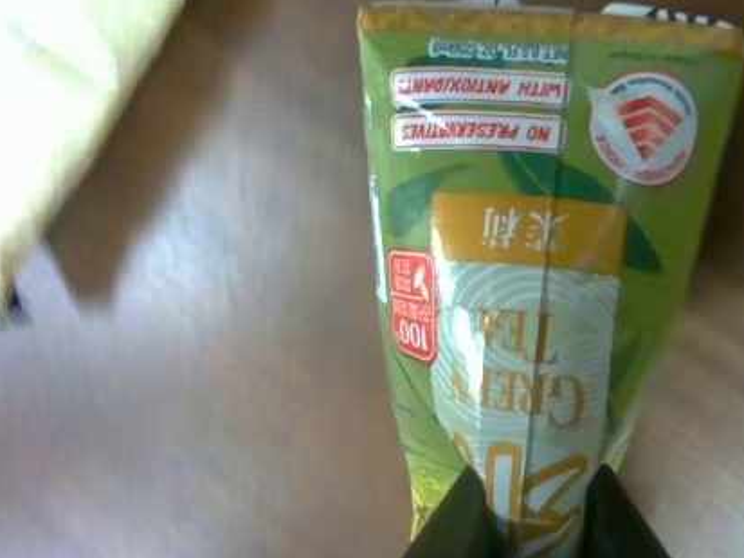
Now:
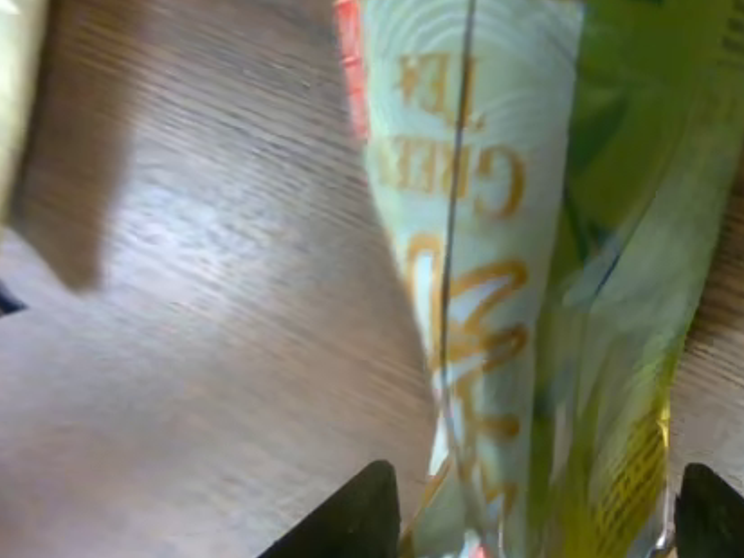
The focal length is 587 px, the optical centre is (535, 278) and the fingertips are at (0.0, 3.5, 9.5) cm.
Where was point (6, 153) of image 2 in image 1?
[64, 191]
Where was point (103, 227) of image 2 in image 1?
[122, 258]
